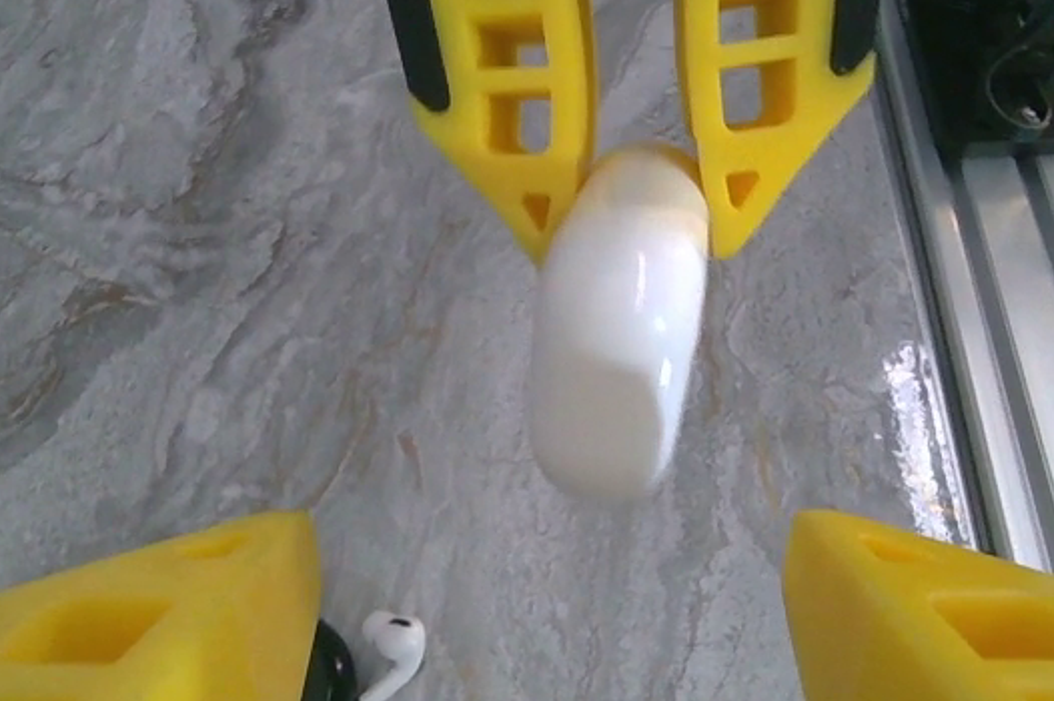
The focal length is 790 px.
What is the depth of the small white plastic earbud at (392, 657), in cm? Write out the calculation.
Physical size ≈ 2.6 cm
Edge pixels: (390, 697), (396, 615)
Size in the image = √((396 - 390)² + (697 - 615)²) = 82 px
Depth = focal length · physical size / size in the image = 790 · 2.6 / 82 = 25.0 cm
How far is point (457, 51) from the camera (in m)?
0.133
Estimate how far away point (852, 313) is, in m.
0.304
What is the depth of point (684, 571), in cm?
26.8
